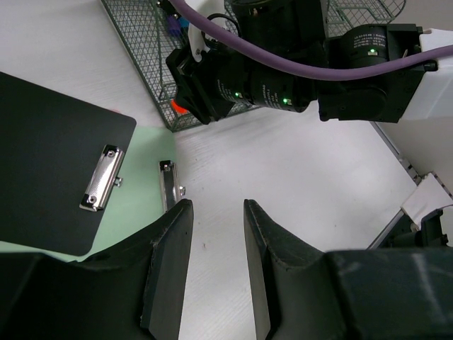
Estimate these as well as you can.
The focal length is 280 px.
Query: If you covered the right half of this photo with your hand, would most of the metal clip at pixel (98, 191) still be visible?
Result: yes
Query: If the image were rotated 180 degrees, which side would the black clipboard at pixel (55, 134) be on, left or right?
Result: right
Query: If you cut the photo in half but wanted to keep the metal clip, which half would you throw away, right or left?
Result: right
